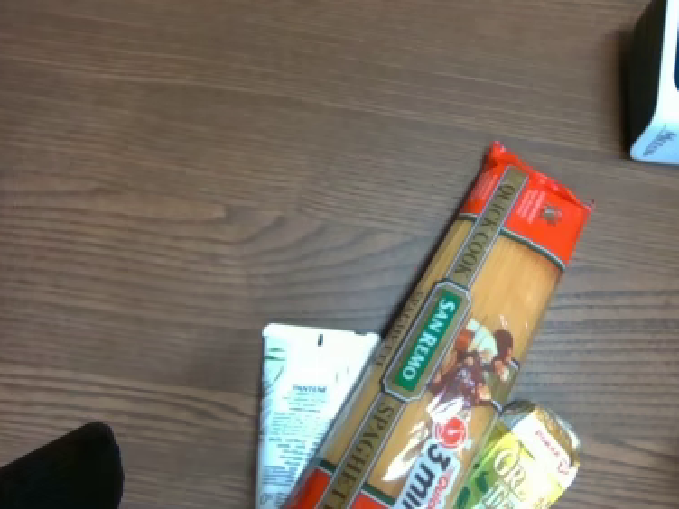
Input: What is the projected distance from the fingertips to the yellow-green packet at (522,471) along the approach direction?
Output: About 17.9 cm.
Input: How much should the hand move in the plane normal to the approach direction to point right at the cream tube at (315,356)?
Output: To line the gripper up with the cream tube at (315,356) in its own frame, it should move 6.7 cm left and 15.1 cm down.
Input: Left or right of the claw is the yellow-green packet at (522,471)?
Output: right
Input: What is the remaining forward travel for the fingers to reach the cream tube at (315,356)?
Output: 23.3 cm from the fingertips.
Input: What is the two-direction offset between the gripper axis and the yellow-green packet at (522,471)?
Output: Move the gripper 6.0 cm right and 19.4 cm down.
